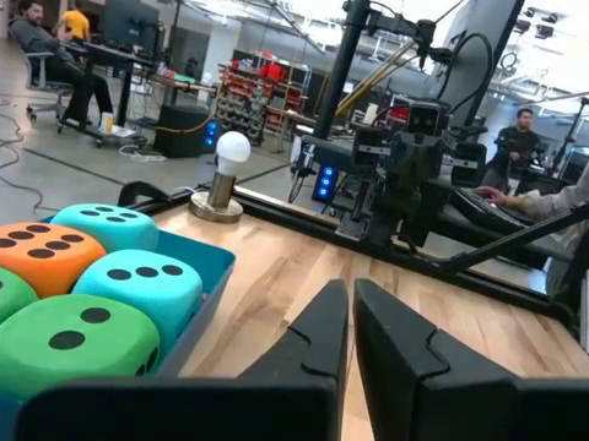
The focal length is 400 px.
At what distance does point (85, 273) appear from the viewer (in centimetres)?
29.4

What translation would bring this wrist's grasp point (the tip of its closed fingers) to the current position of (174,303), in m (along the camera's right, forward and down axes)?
(-0.104, 0.188, 0.041)

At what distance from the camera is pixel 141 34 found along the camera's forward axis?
4.01 meters

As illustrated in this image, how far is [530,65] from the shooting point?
4264 mm

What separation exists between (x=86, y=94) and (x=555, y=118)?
503.1 centimetres

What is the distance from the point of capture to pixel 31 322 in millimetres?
234

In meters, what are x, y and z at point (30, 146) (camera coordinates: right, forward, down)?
(-2.418, 3.749, -0.680)

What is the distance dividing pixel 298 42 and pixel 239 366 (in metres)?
4.93

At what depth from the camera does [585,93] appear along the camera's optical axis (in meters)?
4.10

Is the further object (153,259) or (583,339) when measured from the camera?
(583,339)

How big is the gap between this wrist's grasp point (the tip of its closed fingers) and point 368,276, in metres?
0.57

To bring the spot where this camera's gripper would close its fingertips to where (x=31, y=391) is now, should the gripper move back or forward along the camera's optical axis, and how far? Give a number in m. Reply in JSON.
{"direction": "forward", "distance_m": 0.092}

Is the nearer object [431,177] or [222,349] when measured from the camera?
[222,349]

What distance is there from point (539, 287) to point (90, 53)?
4311mm

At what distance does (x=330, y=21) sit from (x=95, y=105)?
2.81 m

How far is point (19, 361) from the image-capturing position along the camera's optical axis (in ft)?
0.68

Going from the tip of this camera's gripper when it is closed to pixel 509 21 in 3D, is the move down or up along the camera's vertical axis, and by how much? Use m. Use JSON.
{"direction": "up", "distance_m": 0.477}

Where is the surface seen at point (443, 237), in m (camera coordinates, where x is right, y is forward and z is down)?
(0.422, 1.100, 0.047)

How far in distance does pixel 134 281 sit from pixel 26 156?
388.0cm

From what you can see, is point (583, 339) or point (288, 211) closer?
point (583, 339)

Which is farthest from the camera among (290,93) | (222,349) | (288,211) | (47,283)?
(290,93)

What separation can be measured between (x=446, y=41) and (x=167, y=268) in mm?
1041

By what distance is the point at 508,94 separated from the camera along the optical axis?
4.34 m

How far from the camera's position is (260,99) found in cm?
479.1

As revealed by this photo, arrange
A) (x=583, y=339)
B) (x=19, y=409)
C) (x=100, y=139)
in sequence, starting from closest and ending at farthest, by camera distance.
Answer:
1. (x=19, y=409)
2. (x=583, y=339)
3. (x=100, y=139)

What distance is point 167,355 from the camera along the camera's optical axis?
0.871 feet

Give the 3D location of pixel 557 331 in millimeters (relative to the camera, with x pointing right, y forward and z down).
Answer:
(452, 653, 191)
